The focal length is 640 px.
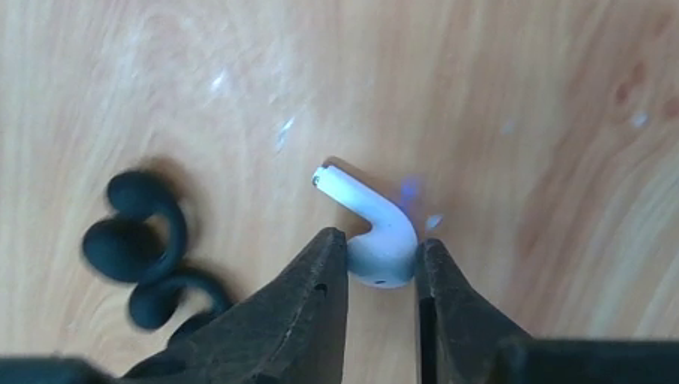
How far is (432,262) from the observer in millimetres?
122

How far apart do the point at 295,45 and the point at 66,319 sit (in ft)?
0.321

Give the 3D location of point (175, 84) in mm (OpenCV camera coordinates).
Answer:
(-36, -24, 148)

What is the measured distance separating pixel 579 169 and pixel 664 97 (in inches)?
0.92

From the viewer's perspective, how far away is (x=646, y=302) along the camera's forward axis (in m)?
0.146

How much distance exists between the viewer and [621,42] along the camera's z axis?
0.414 ft

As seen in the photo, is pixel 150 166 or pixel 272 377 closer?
pixel 272 377

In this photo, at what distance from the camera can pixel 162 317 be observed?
0.532ft

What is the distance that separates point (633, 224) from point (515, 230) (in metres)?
0.027

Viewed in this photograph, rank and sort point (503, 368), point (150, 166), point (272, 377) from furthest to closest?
point (150, 166) > point (272, 377) > point (503, 368)

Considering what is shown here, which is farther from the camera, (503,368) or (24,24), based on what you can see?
(24,24)

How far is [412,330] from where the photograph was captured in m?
0.160

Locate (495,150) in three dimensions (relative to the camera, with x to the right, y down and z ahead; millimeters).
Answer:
(35, -9, 140)

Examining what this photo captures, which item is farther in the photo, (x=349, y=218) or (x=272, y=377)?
(x=349, y=218)

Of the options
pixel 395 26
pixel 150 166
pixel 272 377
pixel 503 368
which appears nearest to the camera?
pixel 503 368

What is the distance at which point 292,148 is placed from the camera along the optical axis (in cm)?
14.8

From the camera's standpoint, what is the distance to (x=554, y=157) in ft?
0.452

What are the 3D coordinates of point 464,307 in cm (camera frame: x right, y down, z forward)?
(1.9, 1.8, 9.8)

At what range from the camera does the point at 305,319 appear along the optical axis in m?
0.106

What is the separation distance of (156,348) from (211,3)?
9.2 centimetres

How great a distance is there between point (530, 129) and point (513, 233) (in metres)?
0.025

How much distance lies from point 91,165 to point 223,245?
0.036 metres

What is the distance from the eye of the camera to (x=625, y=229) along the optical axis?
0.141 m
